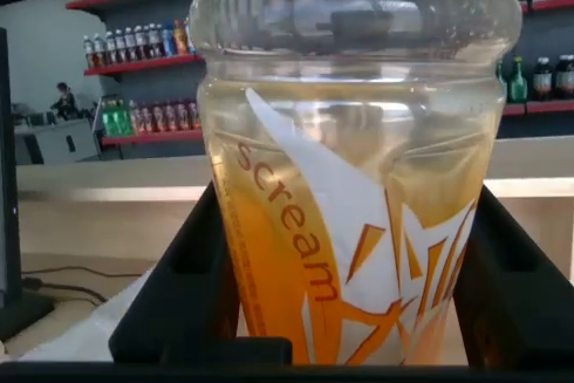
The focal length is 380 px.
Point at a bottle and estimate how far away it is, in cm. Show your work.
Location: (542, 70)
Endpoints: (542, 57), (542, 101)
Apparent size = 101 - 57 = 44 px
Actual size ≈ 17.5 cm
Depth = focal length · actual size / apparent size = 380 · 17.5 / 44 = 151.1 cm
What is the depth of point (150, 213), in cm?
55.6
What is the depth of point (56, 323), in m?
0.472
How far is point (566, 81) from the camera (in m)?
1.508
